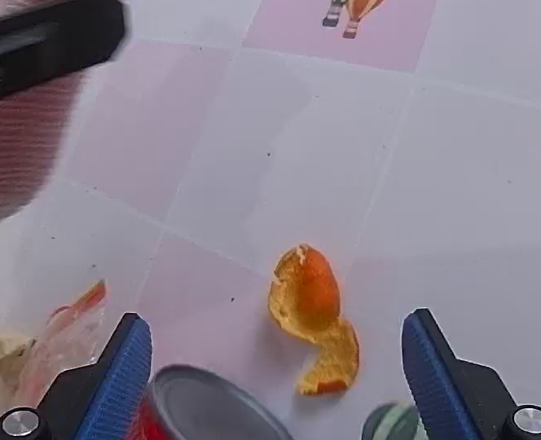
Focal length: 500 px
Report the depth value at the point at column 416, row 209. The camera sees the point at column 416, row 209 at a depth of 18.4 cm.
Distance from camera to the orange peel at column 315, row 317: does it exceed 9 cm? yes
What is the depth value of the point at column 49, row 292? The point at column 49, row 292 is at a depth of 28.0 cm.
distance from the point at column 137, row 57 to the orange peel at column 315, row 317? In the real scene, the point at column 137, row 57 and the orange peel at column 315, row 317 are separated by 19.4 cm, point to point.
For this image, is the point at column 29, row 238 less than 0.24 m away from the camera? no
